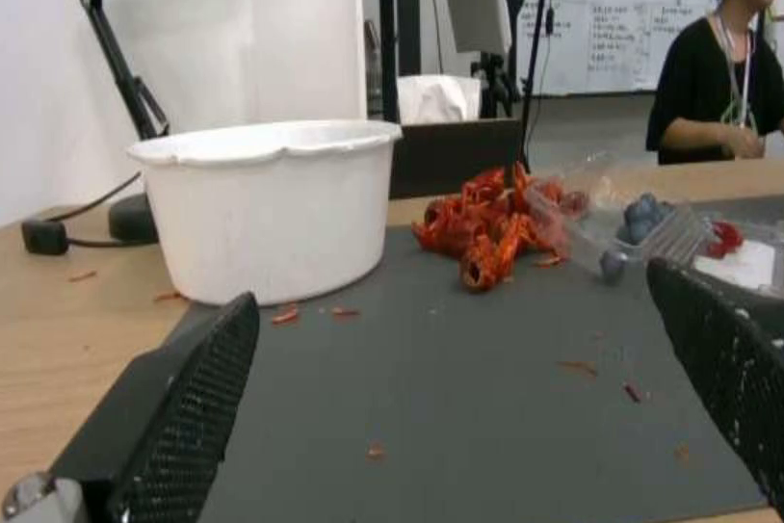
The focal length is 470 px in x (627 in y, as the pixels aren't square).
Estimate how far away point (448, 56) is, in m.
2.639
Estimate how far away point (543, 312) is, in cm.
32.0
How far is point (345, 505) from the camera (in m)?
0.180
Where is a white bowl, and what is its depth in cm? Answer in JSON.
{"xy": [272, 210], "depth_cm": 32.2}
